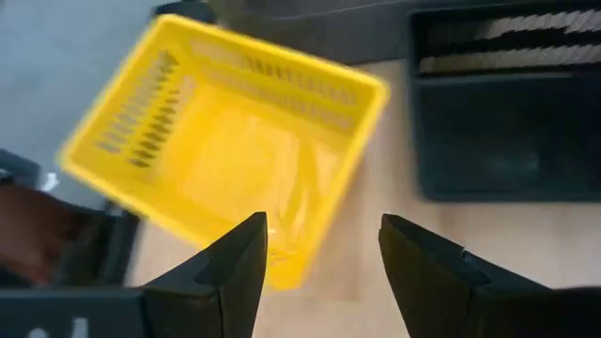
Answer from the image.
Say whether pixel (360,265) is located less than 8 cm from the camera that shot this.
no
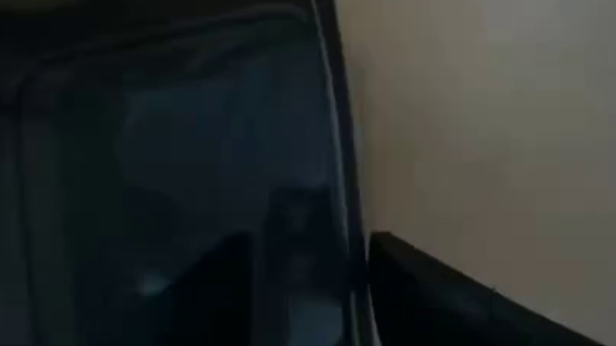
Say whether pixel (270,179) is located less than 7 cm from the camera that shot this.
no
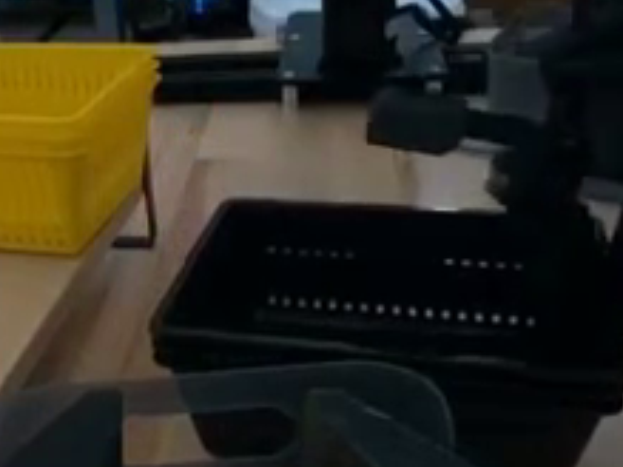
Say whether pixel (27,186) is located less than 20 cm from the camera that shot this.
no
